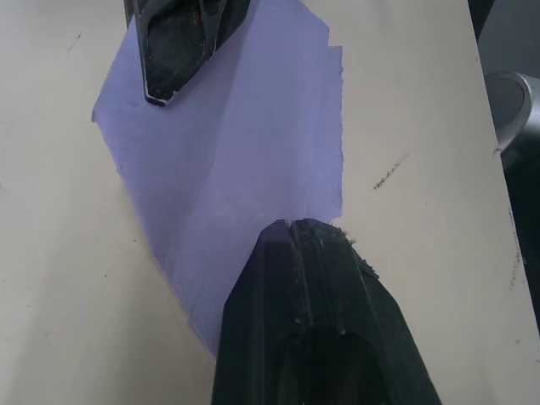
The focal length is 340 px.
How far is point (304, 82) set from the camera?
129 mm

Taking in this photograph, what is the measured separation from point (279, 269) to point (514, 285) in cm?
8.6

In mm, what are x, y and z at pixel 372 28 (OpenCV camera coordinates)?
(48, -82, 156)

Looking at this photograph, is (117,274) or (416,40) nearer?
(117,274)

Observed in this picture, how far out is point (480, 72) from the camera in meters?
0.15

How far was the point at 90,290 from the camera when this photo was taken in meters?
0.10

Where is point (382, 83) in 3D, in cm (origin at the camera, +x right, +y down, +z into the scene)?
(4.7, -5.0, 14.0)

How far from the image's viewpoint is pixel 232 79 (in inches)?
4.74

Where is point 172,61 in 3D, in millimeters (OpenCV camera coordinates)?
(-27, -39, 92)

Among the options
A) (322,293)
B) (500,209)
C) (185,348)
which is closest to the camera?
(322,293)

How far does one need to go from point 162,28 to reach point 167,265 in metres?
0.07

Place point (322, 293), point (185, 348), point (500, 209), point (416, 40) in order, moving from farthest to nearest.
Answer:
point (416, 40) > point (500, 209) > point (185, 348) > point (322, 293)

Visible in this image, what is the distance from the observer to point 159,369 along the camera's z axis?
0.294 ft

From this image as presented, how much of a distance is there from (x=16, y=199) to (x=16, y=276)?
2.6 cm

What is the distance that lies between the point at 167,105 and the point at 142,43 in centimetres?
2.3

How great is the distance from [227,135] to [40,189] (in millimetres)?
64

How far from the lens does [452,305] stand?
0.331ft

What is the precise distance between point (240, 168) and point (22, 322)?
76 mm

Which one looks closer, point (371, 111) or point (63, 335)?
point (63, 335)

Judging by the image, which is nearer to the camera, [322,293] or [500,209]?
[322,293]

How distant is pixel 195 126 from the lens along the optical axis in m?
0.11

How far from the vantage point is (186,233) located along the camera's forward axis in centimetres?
9.4

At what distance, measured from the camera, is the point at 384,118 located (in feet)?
0.43
